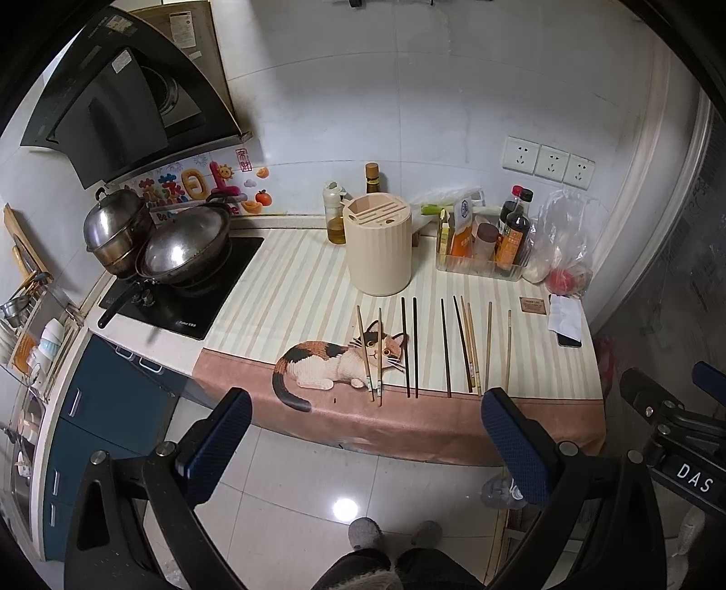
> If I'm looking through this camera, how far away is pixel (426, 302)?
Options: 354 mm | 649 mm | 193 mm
649 mm
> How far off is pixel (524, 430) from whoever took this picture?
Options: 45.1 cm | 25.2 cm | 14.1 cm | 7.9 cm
7.9 cm
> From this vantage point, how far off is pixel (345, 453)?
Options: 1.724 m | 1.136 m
1.136 m
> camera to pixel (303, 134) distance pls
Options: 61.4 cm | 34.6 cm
61.4 cm
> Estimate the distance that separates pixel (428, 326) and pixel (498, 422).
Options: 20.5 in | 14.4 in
20.5 in
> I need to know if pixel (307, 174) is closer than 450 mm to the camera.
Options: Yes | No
No
